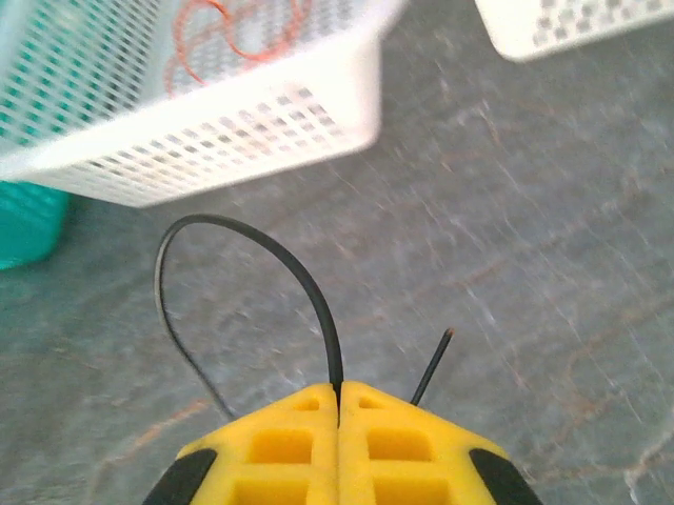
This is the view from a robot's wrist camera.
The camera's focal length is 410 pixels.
Find which of the table located at (527, 210) and point (322, 438) lies farther from the camera. -> The table located at (527, 210)
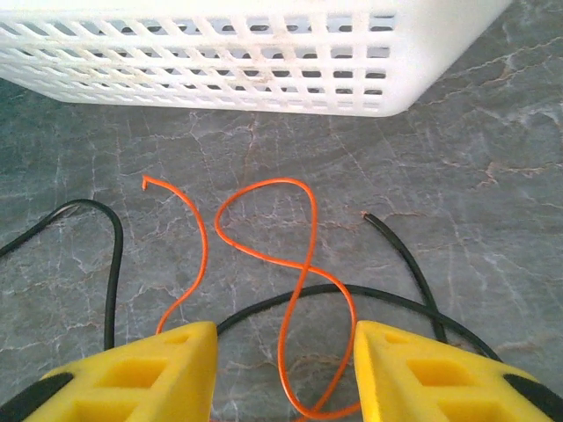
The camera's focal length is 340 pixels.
Find which of point (179, 157) and point (438, 345) lies farther from the camera. -> Point (179, 157)
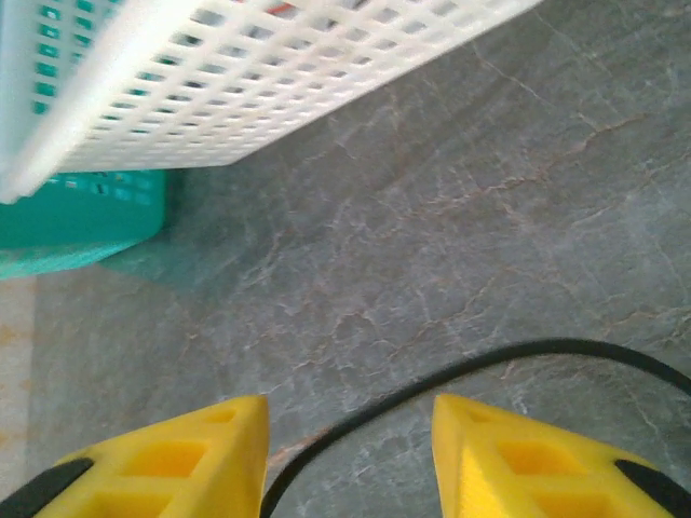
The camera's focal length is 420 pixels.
Find which of point (576, 105) and the grey tabletop located at (432, 237) lies farther from the camera. -> The grey tabletop located at (432, 237)
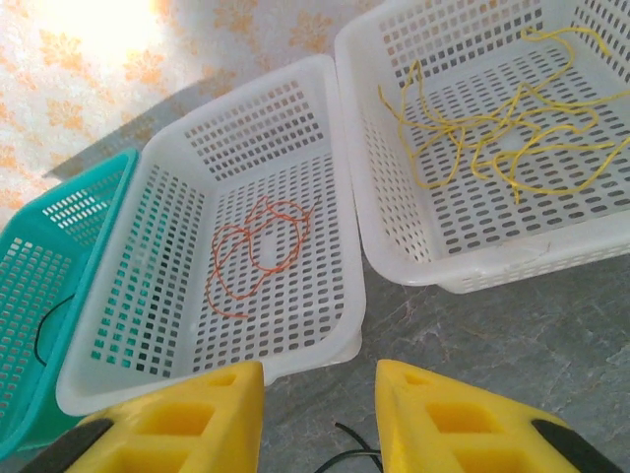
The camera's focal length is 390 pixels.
Find which of point (322, 213) and the teal perforated plastic basket located at (59, 247) lies farther from the camera. -> The teal perforated plastic basket located at (59, 247)
